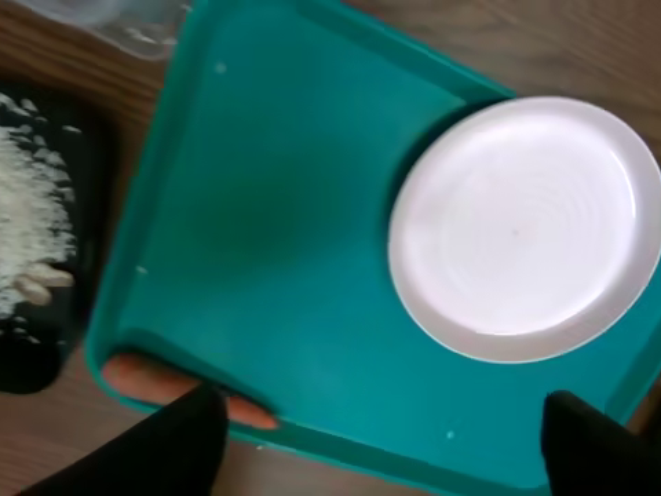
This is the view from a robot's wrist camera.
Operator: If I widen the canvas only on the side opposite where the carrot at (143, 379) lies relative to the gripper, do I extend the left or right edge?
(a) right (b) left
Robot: (a)
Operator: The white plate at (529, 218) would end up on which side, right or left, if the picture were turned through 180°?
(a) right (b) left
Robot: (b)
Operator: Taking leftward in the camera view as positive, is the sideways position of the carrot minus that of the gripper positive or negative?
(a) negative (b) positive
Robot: (b)
